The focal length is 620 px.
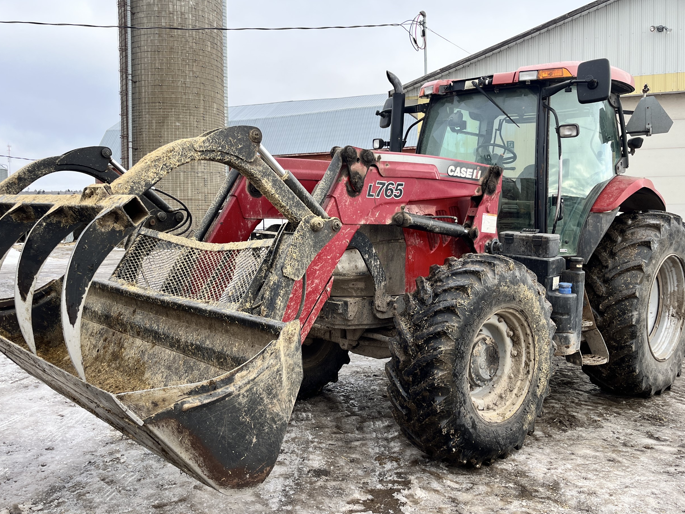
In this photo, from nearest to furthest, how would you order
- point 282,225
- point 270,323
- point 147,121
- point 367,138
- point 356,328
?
1. point 270,323
2. point 282,225
3. point 356,328
4. point 147,121
5. point 367,138

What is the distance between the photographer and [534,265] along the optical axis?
3897 mm

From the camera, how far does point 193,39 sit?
33.9 feet

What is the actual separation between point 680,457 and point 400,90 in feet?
9.79

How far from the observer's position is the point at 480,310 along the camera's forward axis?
124 inches

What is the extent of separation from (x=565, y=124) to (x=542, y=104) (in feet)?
0.67

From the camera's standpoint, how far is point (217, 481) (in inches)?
86.5

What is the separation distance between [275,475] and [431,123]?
2.84 meters

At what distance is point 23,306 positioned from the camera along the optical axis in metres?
2.21

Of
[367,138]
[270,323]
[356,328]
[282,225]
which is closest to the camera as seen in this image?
[270,323]

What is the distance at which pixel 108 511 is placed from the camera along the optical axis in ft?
9.15

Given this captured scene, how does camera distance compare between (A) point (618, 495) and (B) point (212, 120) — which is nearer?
(A) point (618, 495)

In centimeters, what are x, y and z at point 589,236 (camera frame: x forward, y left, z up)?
(434, -170, 14)

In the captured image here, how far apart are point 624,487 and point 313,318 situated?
175 centimetres

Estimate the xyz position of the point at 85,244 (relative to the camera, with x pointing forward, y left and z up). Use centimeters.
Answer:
(203, 85, 4)

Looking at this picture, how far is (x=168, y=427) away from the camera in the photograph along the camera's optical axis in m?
2.05

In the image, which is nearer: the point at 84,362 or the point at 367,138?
the point at 84,362

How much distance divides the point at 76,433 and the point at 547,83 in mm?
3802

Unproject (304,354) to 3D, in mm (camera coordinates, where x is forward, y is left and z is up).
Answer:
(4392, 274, -692)

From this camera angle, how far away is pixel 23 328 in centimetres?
221

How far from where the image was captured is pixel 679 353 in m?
4.89

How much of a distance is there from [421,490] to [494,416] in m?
0.61

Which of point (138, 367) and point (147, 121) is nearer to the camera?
point (138, 367)
